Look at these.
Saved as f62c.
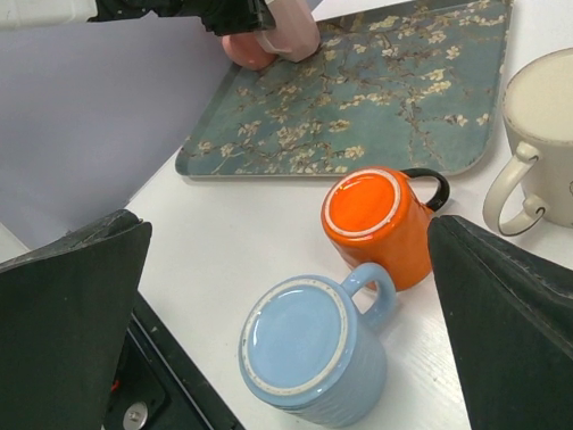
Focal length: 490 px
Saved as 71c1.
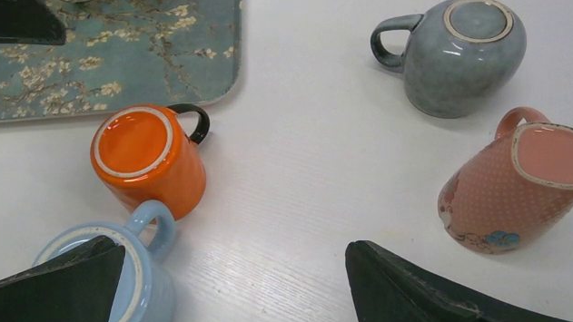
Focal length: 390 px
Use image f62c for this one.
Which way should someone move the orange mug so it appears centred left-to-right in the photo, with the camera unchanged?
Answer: left
